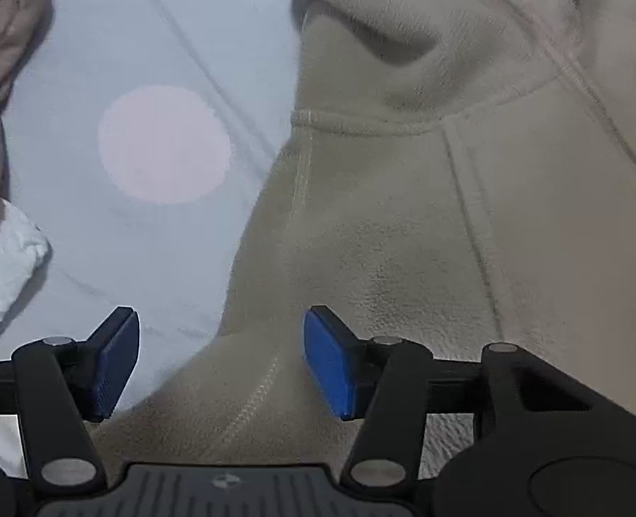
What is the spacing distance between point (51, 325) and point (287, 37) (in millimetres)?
181

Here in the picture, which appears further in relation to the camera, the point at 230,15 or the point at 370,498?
the point at 230,15

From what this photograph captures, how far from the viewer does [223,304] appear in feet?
0.74

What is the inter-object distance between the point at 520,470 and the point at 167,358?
0.18 m

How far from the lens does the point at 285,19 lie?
0.26 metres

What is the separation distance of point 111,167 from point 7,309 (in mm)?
81

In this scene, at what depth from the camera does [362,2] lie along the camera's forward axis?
233 millimetres

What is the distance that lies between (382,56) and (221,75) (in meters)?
0.08

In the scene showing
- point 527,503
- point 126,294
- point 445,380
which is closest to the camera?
point 527,503

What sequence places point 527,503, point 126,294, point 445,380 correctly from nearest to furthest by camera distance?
point 527,503, point 445,380, point 126,294

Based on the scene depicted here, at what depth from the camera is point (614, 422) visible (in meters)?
0.07

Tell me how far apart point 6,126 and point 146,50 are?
80 millimetres

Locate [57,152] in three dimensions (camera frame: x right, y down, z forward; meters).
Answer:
(-0.121, -0.049, 0.224)

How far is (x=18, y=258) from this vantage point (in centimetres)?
20.5

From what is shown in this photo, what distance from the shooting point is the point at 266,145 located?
242 millimetres

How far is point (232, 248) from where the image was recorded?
23.4 centimetres

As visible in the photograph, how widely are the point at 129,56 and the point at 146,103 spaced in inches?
1.15

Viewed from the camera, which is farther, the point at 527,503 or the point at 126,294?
the point at 126,294

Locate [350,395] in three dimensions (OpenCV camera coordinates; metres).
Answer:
(0.007, 0.028, 0.106)

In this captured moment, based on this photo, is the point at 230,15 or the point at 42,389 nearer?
the point at 42,389

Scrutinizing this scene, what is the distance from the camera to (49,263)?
21.4cm

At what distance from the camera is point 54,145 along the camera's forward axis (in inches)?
8.85

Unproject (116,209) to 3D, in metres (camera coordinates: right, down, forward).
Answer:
(-0.089, -0.021, 0.224)
